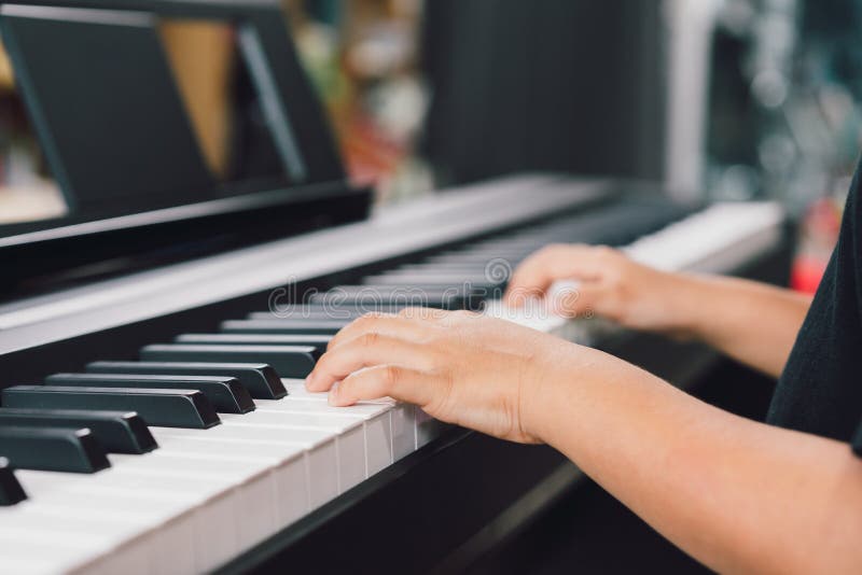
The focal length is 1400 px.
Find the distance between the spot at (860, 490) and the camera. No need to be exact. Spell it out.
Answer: Nineteen inches.
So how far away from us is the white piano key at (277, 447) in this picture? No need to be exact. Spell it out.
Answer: Twenty inches.
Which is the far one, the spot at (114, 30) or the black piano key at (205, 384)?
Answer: The spot at (114, 30).
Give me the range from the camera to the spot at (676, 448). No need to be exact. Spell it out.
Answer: Twenty inches.
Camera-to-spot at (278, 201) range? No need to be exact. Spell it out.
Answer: Thirty-one inches.
